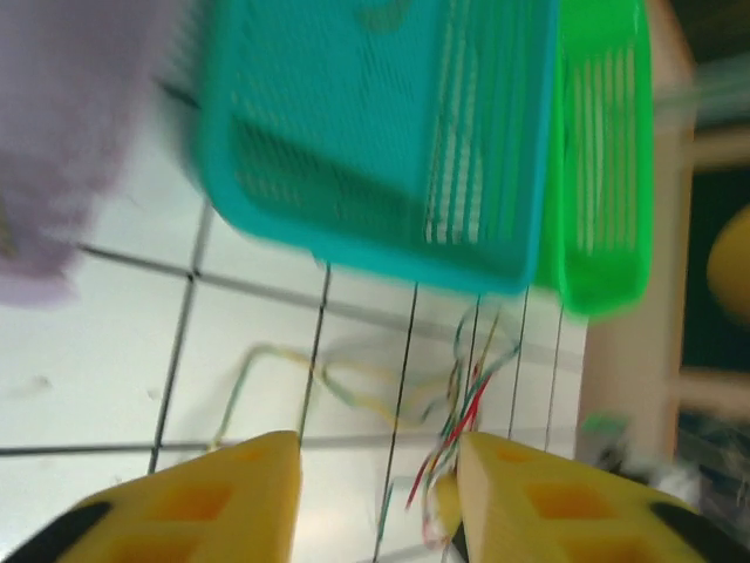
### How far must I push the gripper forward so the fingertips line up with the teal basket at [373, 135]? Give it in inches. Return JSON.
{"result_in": 12.4}

